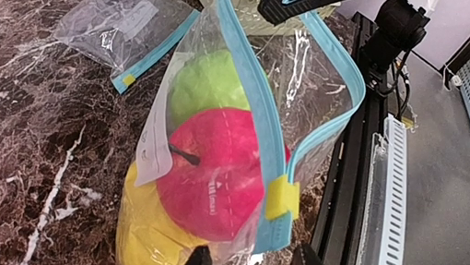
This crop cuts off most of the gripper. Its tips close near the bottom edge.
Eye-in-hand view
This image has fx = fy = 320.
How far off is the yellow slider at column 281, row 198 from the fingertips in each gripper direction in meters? right by 0.009 metres; up by 0.014 metres; forward by 0.015 metres
